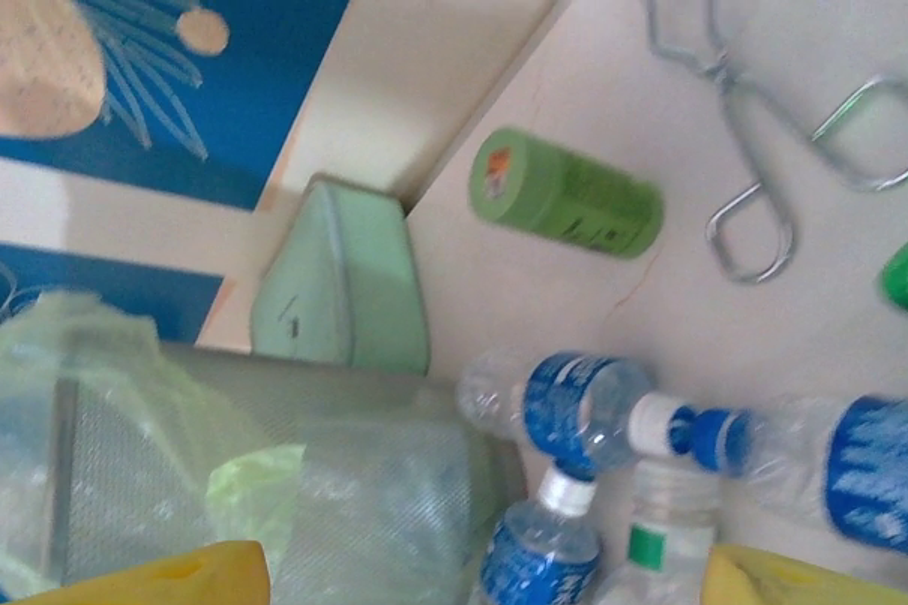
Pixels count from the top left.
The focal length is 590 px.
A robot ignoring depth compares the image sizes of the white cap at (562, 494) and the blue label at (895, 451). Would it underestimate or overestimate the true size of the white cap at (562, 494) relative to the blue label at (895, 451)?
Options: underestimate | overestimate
underestimate
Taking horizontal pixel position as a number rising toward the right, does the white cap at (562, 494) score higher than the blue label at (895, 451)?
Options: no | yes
no
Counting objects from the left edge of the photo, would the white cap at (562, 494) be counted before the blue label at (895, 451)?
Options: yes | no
yes
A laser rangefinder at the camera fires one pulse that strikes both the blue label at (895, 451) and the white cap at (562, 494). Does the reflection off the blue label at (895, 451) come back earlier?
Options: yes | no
yes
